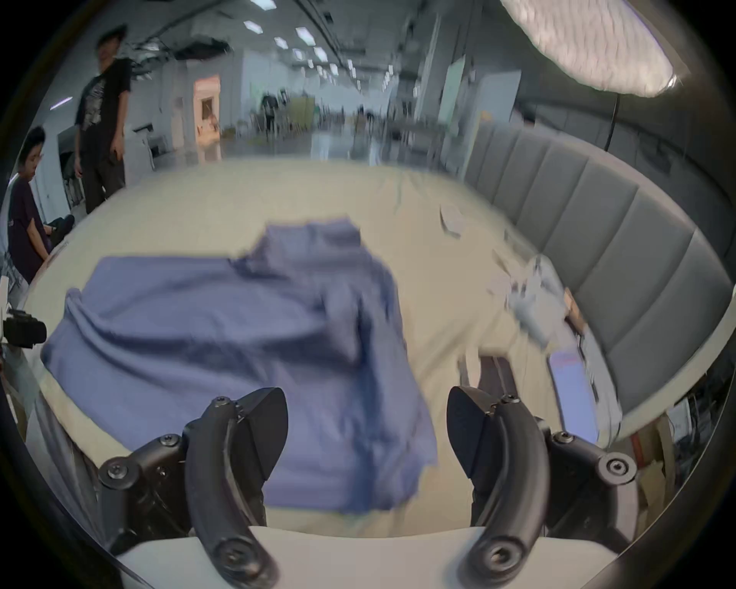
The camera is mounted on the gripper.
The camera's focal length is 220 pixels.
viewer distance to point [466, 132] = 255 cm
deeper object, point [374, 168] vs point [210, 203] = Point [374, 168]
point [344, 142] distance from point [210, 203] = 497 cm
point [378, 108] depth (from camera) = 473 cm
